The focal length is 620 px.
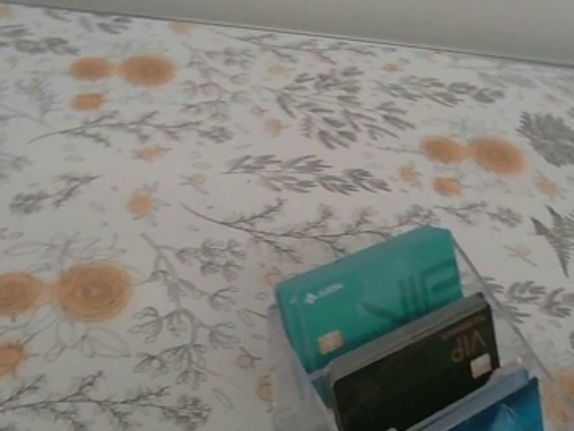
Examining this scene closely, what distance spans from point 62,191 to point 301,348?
197 mm

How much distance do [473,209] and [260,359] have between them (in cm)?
18.4

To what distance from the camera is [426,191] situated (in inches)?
16.32

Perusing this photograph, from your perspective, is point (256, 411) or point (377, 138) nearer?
point (256, 411)

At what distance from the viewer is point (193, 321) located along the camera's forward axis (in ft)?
1.065

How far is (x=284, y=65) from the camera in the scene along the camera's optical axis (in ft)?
1.626

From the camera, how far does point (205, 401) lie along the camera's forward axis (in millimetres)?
294

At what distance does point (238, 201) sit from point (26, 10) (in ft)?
0.866

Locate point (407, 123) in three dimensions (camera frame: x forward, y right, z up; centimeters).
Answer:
(46.3, 9.0, 6.7)

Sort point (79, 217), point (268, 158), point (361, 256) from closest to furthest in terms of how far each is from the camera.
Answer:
1. point (361, 256)
2. point (79, 217)
3. point (268, 158)

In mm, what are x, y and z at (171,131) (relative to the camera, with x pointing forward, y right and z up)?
(426, -78, 56)

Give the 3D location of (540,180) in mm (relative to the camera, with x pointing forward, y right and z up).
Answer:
(437, 179, 24)

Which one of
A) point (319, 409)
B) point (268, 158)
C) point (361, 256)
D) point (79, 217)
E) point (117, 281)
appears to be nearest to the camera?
point (319, 409)

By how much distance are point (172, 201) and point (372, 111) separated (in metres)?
0.174

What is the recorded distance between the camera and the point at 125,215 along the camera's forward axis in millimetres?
369

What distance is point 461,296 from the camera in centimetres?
29.3

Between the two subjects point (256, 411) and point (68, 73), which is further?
point (68, 73)

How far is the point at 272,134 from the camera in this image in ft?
1.429

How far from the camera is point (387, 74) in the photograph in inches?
19.80

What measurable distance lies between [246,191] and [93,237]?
9.8 cm

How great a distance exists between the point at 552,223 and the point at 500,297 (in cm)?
8.2

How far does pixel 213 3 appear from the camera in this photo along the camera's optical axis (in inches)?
22.75

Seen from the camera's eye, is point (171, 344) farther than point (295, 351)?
Yes
